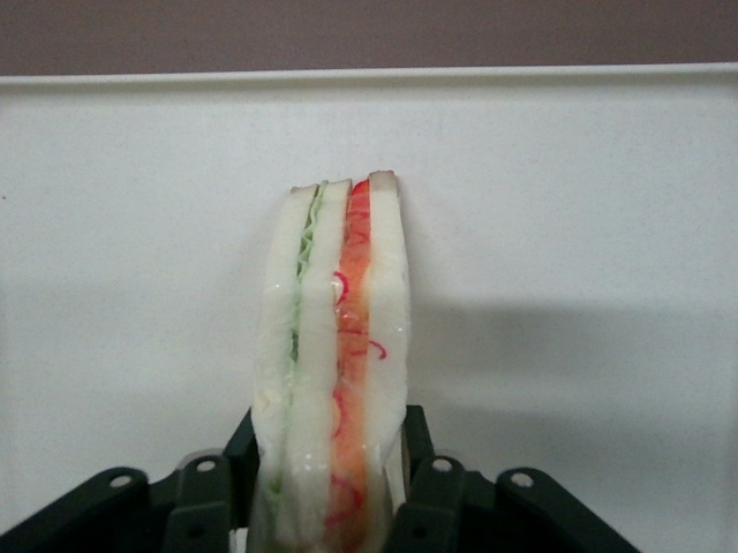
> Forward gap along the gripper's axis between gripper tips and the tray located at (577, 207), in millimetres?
approximately 41 millimetres
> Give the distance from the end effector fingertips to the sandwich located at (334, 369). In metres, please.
approximately 0.039 metres
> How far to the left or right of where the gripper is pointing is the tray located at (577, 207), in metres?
right 0.100 metres
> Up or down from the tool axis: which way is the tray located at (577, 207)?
up
